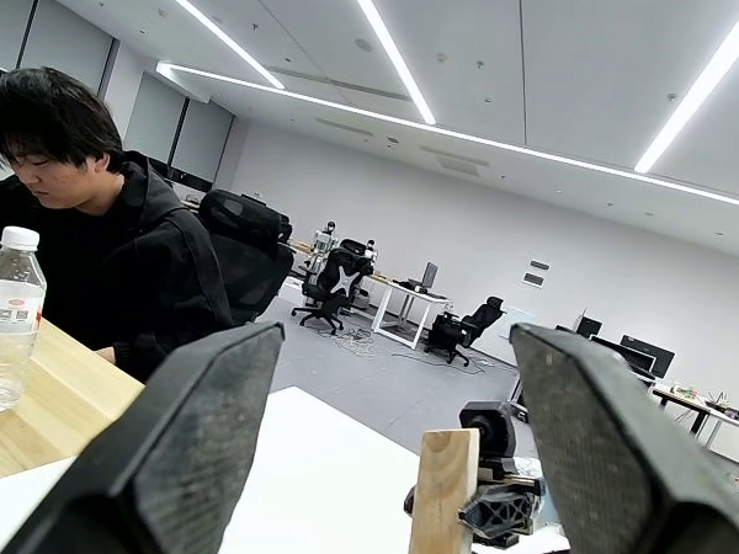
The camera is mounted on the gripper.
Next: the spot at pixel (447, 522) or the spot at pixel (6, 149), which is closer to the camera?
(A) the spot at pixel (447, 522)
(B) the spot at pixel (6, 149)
A

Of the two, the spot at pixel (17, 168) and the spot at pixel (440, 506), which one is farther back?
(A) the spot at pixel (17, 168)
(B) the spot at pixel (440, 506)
A

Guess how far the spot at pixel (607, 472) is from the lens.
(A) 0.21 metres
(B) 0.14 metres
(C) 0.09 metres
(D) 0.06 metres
D

